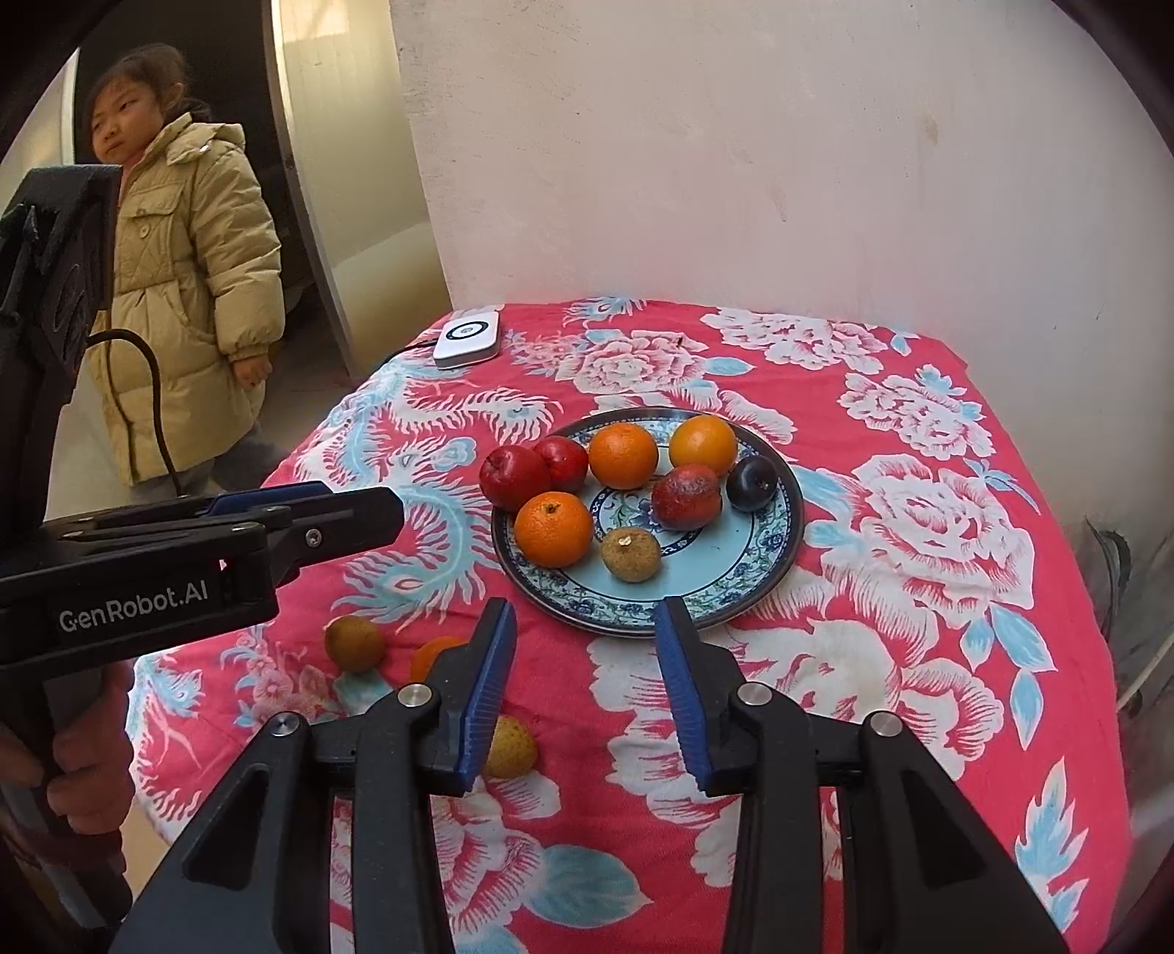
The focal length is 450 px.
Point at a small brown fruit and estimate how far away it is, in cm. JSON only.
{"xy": [356, 647], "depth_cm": 16.3}
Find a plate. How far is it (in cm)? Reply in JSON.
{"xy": [727, 564], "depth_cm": 19.0}
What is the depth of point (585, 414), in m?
0.297
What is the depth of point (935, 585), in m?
0.163
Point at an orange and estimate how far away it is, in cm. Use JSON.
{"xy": [552, 528], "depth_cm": 18.5}
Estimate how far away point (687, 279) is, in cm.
40.4
